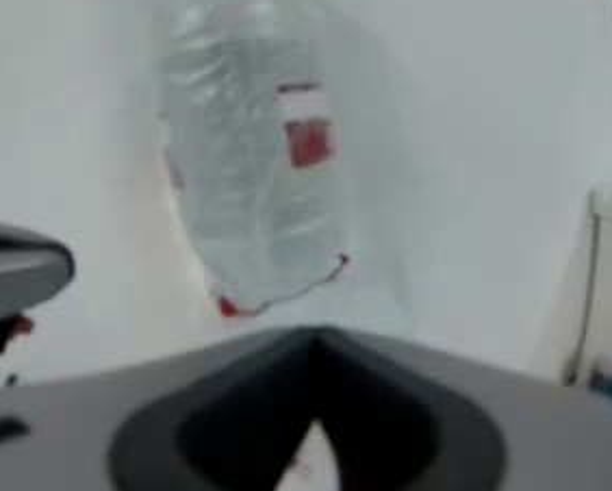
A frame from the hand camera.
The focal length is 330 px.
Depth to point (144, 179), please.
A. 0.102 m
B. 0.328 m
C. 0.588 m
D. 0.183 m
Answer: C
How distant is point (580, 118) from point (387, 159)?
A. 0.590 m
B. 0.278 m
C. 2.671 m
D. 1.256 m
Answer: A
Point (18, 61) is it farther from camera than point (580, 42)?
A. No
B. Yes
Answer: A
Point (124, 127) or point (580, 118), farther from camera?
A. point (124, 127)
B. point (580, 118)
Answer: B
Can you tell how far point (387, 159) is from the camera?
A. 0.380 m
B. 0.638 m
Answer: B
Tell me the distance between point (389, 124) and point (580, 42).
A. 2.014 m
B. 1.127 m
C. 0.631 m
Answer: C
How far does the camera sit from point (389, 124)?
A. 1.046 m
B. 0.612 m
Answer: B
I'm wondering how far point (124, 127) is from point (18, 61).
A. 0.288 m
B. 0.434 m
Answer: A
